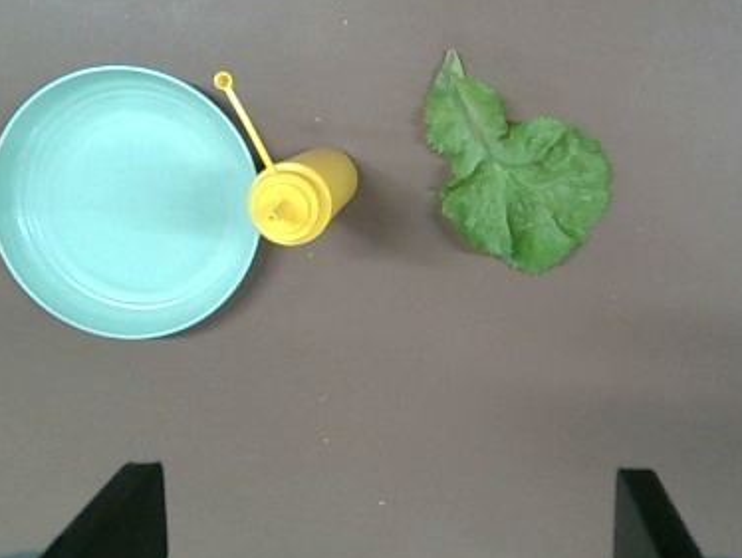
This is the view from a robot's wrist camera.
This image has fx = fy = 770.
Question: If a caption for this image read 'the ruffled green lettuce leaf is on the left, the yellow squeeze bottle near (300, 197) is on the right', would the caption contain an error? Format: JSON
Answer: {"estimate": "yes"}

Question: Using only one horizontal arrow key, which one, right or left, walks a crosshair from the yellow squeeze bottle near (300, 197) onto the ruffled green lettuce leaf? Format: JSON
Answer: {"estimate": "right"}

